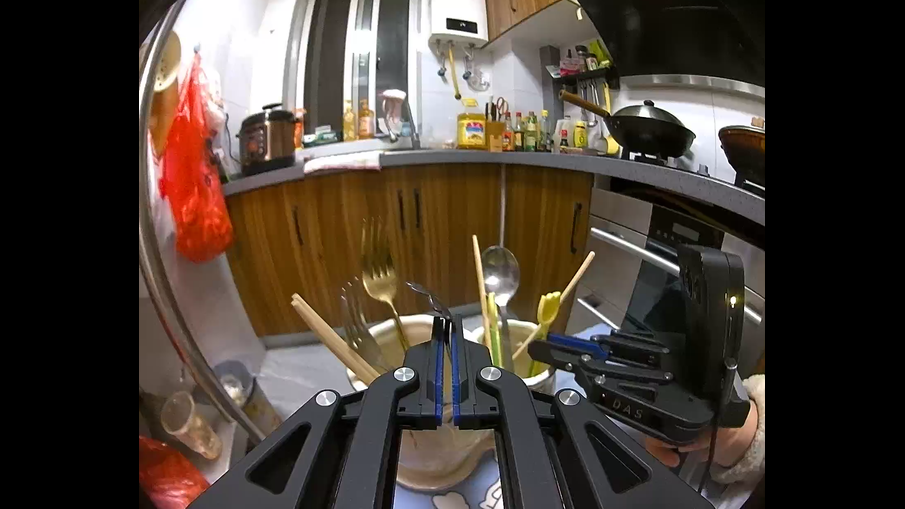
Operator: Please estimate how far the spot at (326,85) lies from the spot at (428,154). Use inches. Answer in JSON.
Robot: {"result_in": 40.1}
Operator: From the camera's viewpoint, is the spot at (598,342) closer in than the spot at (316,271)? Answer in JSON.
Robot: {"result": true}
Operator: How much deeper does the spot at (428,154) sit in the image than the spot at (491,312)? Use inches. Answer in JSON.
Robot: {"result_in": 25.4}
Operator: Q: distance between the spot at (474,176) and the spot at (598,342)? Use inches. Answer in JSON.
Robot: {"result_in": 35.3}
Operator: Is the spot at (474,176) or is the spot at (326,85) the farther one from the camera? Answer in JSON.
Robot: {"result": "spot at (326,85)"}
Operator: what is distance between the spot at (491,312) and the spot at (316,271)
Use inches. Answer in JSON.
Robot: {"result_in": 34.5}
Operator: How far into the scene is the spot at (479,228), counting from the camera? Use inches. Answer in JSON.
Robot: {"result_in": 42.1}
